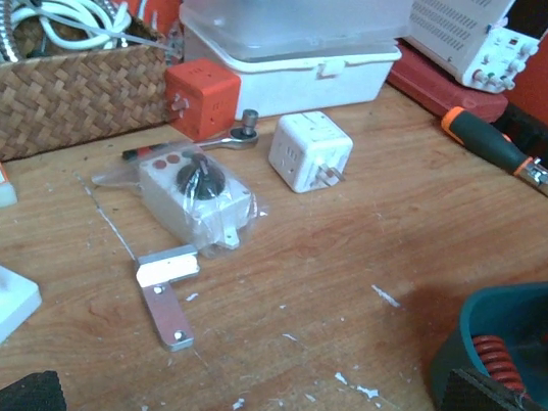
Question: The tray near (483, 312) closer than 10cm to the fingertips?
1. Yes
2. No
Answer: 2

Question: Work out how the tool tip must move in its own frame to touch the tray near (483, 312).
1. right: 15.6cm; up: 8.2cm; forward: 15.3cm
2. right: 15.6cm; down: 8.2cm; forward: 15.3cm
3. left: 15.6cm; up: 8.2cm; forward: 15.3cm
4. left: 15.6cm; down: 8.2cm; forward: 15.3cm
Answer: 2

